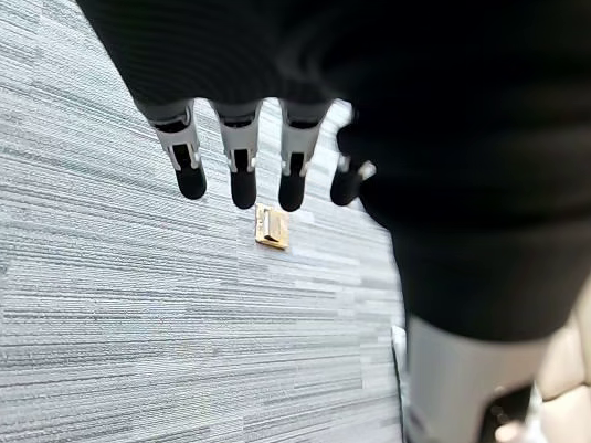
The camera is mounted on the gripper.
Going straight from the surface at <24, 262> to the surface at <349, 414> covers 89.3 cm.
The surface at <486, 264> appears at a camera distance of 4.6 cm.
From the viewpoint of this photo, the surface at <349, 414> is 97.1 cm away.
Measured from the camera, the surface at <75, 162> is 66.4 cm away.
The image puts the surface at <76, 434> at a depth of 53.7 cm.
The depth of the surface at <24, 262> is 56.5 cm.
